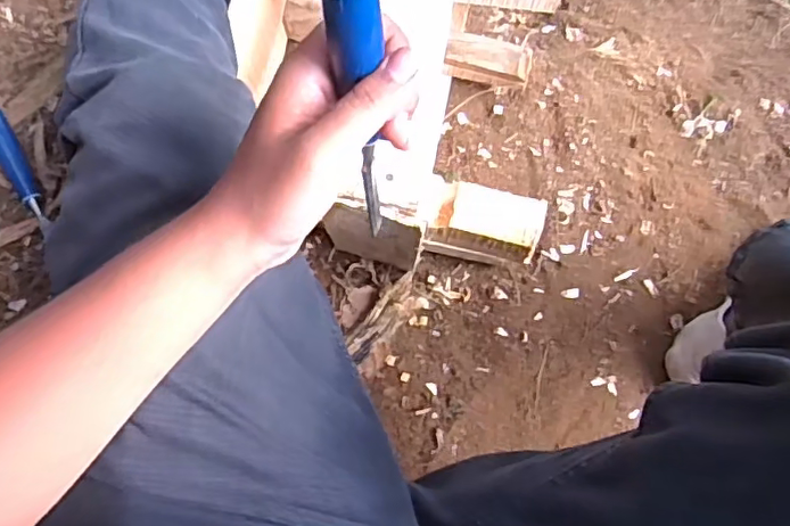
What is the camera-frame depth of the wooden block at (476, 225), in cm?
51.5
